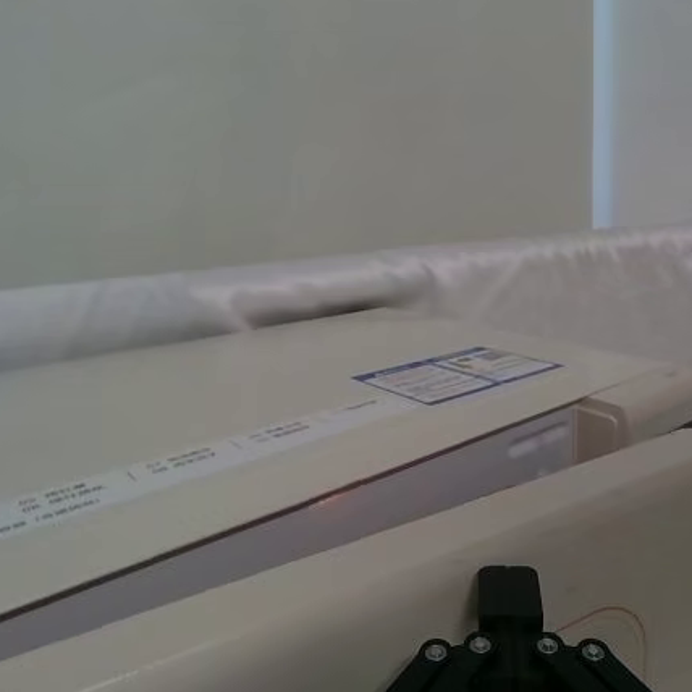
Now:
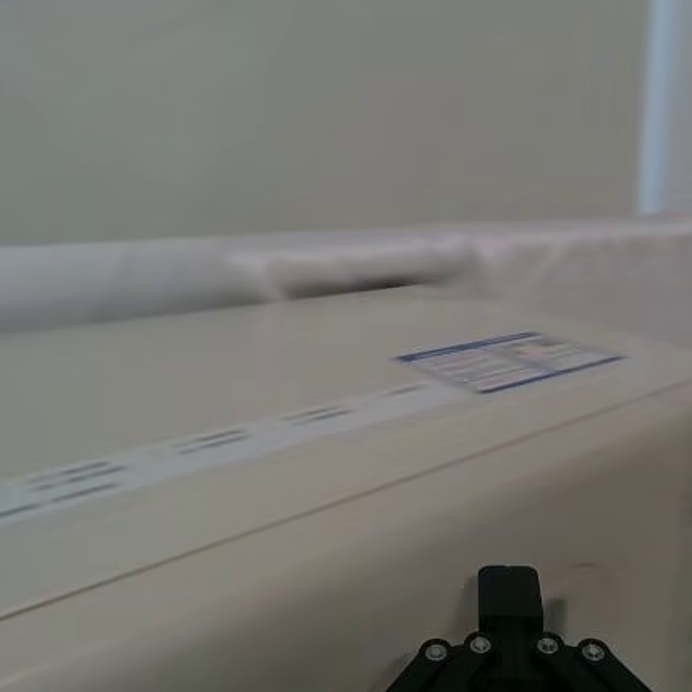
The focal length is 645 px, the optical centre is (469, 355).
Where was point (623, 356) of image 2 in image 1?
[563, 364]
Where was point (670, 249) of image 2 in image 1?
[619, 261]
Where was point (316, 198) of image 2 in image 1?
[276, 229]
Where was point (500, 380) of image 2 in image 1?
[448, 392]
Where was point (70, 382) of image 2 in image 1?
[46, 416]
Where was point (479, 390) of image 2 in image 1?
[427, 402]
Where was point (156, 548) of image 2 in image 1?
[136, 551]
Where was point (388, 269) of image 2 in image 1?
[348, 294]
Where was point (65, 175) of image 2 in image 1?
[30, 220]
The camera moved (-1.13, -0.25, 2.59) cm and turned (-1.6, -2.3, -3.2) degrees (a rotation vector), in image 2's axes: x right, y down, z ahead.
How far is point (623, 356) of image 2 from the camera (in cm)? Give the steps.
In image 1: (563, 364)
Lens distortion: small
With the camera's turn undone = (563, 364) rotated by (1.6, 2.3, 3.2) degrees = (589, 352)
Disparity in x = 589 - 623 = -34 px
Pixels from centre = 589 - 469 = 120 px
Depth = (focal length × move right - pixels from centre × move ahead) / disparity = (645 × (-1.13) - 120 × 2.59) / (-34) = (-728.85 - 310.8) / (-34) = -1039.65 / (-34) = 30.6 cm
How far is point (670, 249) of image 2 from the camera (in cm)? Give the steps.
In image 1: (619, 261)
Lens distortion: small
With the camera's turn undone = (619, 261) rotated by (1.6, 2.3, 3.2) degrees = (653, 251)
Disparity in x = 653 - 670 = -17 px
Pixels from centre = 653 - 469 = 184 px
Depth = (focal length × move right - pixels from centre × move ahead) / disparity = (645 × (-1.13) - 184 × 2.59) / (-17) = (-728.85 - 476.56) / (-17) = -1205.41 / (-17) = 70.9 cm
